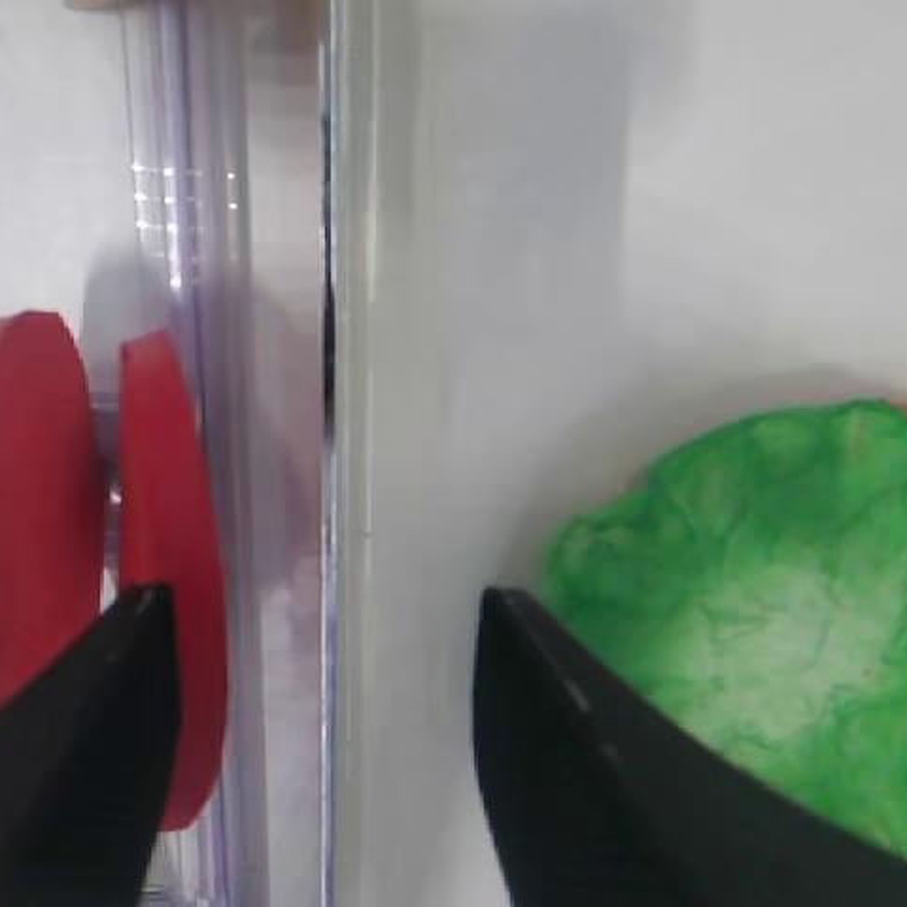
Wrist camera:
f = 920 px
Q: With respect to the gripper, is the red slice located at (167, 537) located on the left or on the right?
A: Left
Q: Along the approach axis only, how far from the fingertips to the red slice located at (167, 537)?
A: About 6 millimeters
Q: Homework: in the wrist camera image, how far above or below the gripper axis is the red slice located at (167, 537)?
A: Up by 10 millimeters
